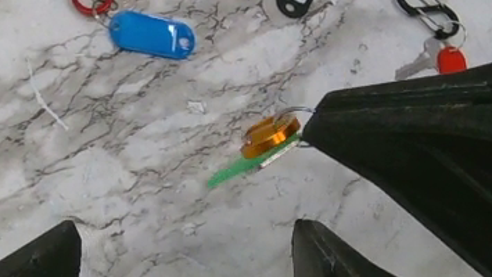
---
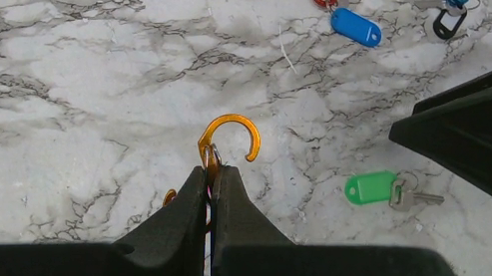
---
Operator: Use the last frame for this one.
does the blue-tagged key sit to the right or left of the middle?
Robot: right
